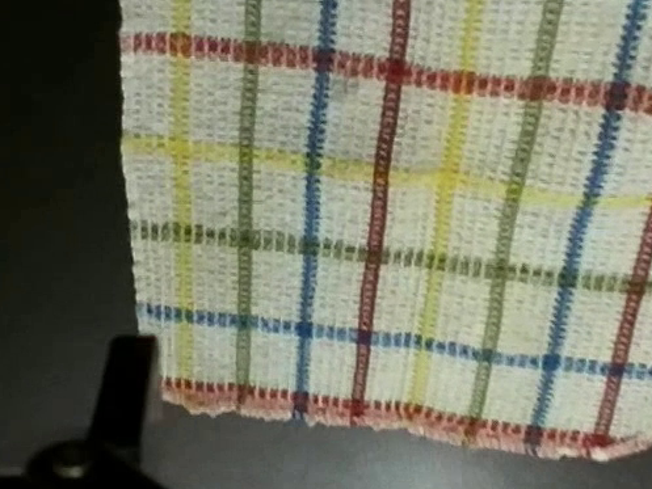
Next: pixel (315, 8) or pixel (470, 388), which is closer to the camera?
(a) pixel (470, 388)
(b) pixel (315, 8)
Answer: b
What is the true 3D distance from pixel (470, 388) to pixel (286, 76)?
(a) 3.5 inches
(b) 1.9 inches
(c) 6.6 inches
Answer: c
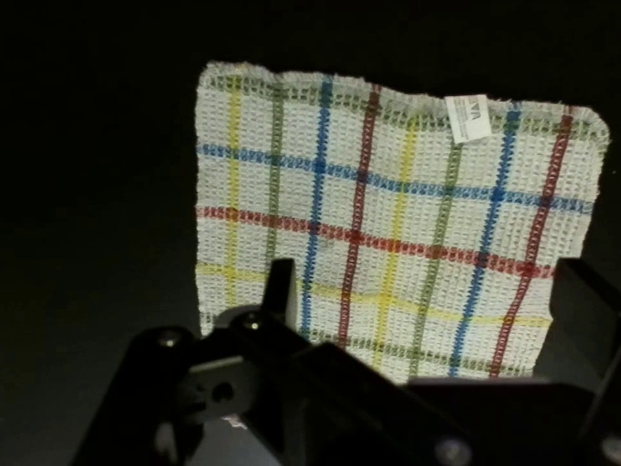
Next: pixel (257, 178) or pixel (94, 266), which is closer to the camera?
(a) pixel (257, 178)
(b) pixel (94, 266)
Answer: a
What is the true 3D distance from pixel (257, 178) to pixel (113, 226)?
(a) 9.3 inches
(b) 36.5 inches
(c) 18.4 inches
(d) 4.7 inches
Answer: d
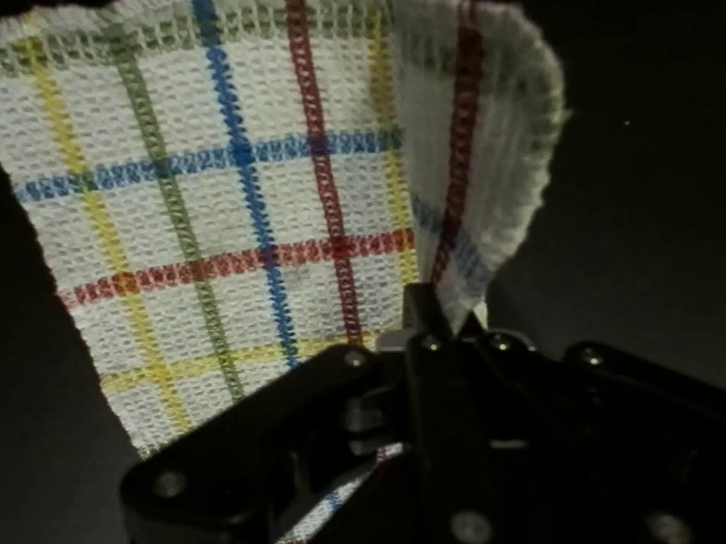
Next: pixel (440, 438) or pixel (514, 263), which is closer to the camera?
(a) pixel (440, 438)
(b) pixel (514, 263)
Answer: a
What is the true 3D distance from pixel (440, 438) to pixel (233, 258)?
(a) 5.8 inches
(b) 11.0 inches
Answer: a
